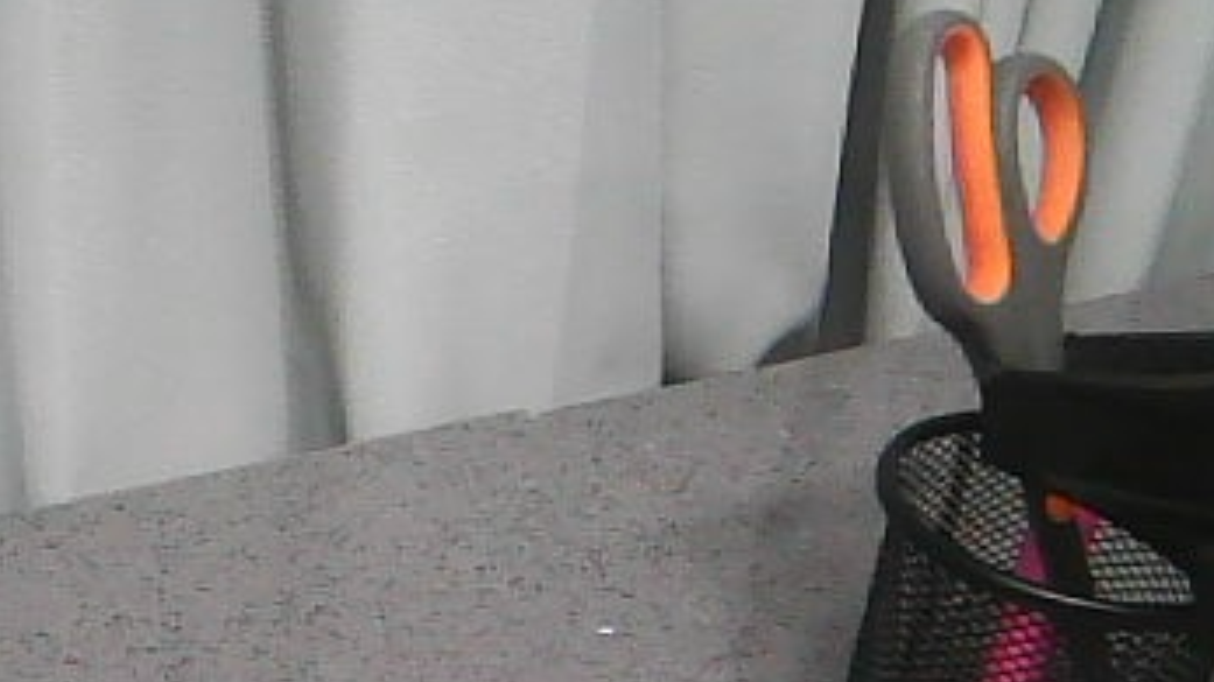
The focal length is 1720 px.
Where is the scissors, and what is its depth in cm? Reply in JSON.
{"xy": [995, 299], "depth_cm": 37.8}
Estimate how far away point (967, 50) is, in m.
0.38
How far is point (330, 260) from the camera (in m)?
0.58
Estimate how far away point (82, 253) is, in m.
0.51
